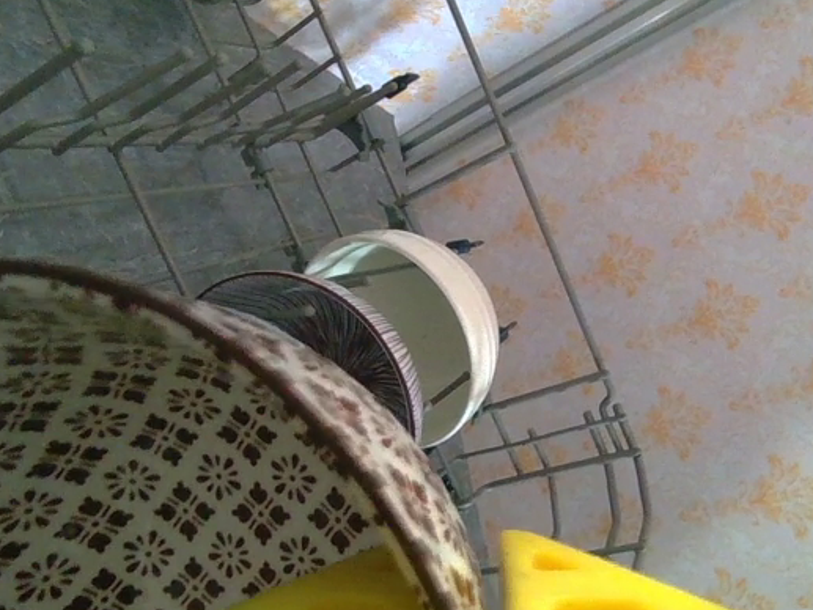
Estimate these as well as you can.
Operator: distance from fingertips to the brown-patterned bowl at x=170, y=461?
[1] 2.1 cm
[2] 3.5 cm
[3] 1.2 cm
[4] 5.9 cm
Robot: 4
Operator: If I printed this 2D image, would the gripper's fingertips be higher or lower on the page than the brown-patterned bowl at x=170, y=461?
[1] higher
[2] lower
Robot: 2
